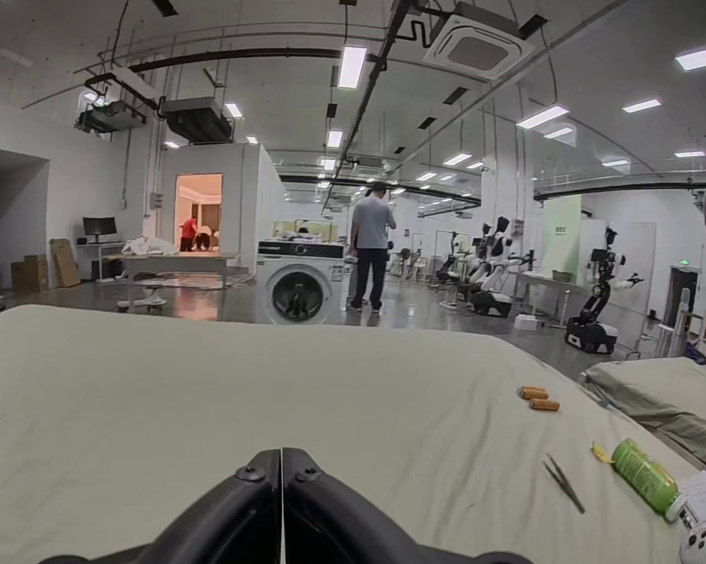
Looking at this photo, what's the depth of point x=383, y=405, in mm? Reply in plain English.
Its depth is about 530 mm.
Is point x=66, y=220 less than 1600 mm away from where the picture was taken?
no
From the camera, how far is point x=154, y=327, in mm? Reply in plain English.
Maybe 798 mm.
